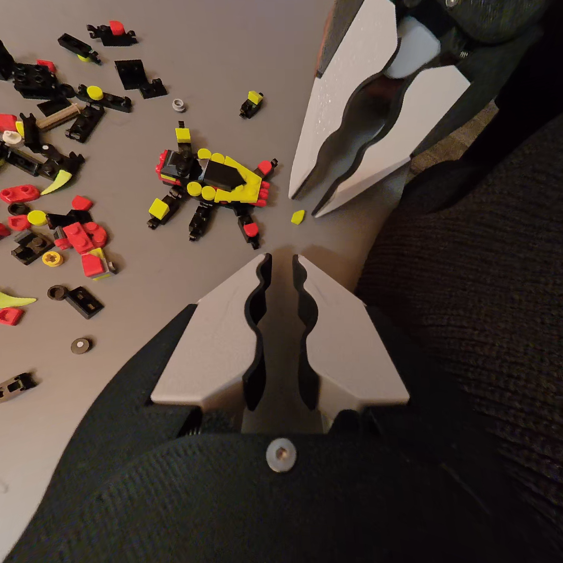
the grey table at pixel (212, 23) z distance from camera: 20 cm
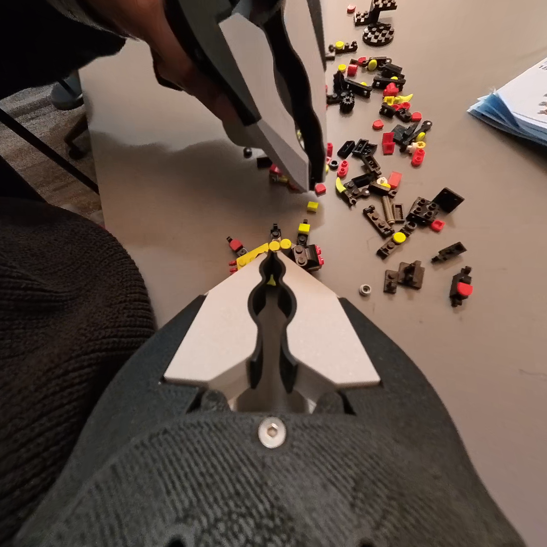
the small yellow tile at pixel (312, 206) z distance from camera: 19 cm
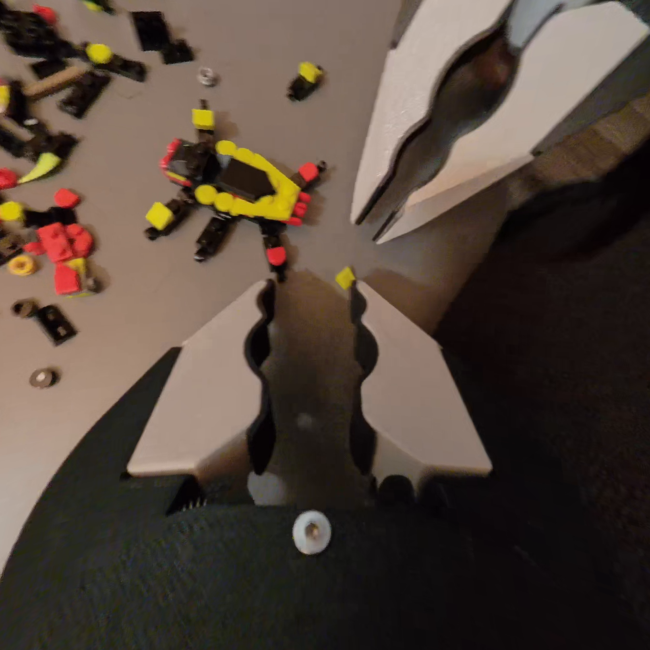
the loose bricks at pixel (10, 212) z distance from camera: 13 cm
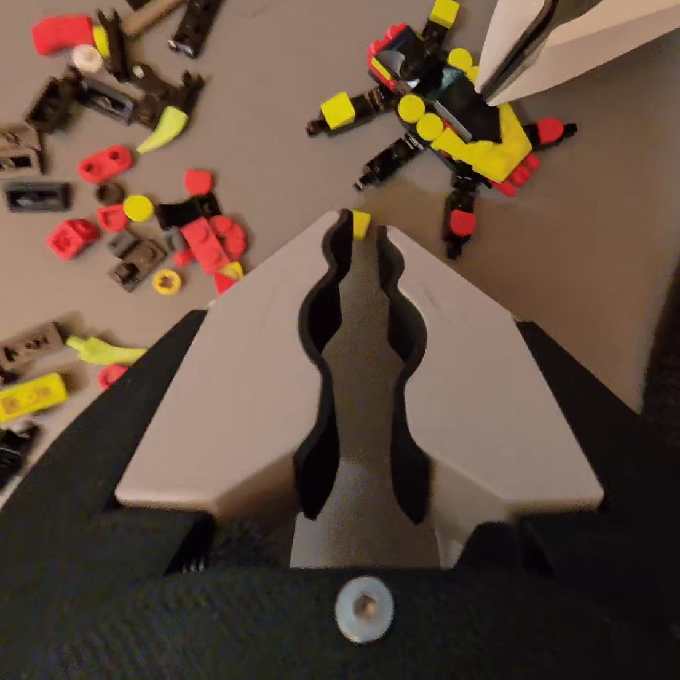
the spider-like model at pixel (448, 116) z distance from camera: 14 cm
